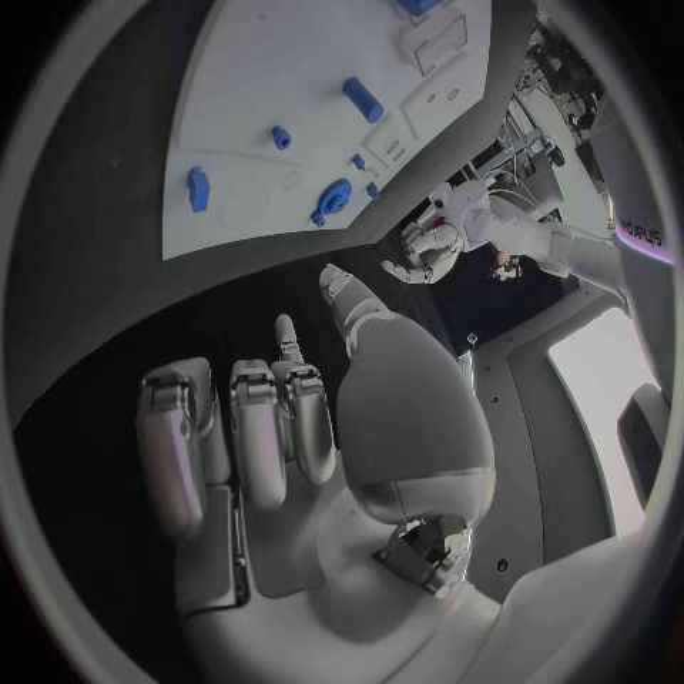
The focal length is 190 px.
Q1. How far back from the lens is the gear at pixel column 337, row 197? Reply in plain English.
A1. Looks like 10.3 inches.

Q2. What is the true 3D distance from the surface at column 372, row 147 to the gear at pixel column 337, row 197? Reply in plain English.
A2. Somewhere around 3.2 inches.

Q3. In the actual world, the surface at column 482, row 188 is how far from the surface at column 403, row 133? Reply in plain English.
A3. Looks like 7.3 inches.

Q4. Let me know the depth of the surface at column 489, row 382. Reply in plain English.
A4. 73.9 inches from the camera.

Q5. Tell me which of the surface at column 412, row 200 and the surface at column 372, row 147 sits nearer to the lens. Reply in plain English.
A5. It looks like the surface at column 372, row 147 is nearer.

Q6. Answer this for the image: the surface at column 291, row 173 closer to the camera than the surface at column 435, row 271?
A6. yes

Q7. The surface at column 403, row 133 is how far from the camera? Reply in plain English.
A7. That's 8.3 inches.

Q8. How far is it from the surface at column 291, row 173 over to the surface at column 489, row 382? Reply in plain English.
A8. I'd say 102.9 inches.

